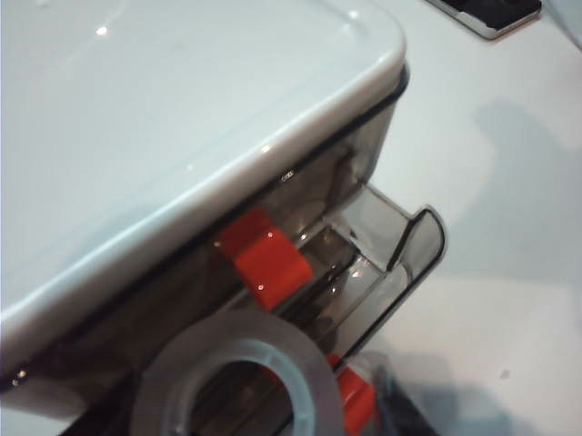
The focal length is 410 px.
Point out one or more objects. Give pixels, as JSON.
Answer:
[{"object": "transparent tape", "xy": [237, 330]}]

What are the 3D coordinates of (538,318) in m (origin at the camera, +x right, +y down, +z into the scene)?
(0.134, 0.056, 0.232)

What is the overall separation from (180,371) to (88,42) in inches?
3.26

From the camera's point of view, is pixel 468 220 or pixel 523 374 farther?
pixel 468 220

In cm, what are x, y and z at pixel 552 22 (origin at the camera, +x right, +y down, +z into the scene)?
(23.3, -18.2, 38.0)

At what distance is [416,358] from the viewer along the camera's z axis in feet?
0.717

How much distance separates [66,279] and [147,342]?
46 mm

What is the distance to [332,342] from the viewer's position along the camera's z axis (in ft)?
0.711

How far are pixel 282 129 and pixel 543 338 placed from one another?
0.696 feet

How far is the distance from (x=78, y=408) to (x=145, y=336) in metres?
0.027

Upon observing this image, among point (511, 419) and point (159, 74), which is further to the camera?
point (511, 419)

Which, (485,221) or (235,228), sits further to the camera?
(485,221)

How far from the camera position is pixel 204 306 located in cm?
12.0

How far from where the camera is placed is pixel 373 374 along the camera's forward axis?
0.700 feet

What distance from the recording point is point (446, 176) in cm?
28.3

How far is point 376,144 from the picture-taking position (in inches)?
5.16

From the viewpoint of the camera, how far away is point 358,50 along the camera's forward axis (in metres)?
0.101

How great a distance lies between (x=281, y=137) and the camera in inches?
3.45
